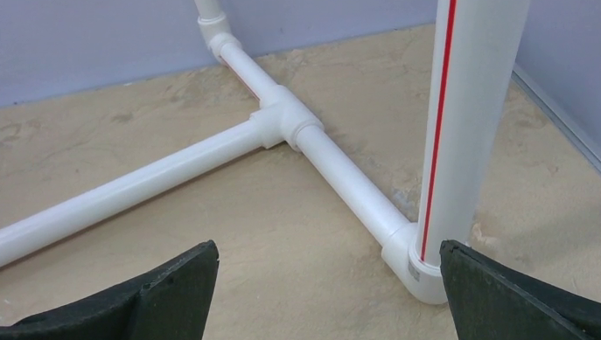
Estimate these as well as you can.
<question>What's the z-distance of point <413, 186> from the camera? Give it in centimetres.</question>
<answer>~30 cm.</answer>
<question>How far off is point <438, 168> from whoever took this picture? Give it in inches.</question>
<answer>~6 in.</answer>
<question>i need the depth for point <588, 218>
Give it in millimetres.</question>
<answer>~255 mm.</answer>
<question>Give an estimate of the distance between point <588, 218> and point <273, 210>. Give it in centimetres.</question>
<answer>~24 cm.</answer>
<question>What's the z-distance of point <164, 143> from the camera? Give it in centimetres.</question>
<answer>~39 cm.</answer>
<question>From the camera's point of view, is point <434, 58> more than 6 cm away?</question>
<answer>Yes.</answer>
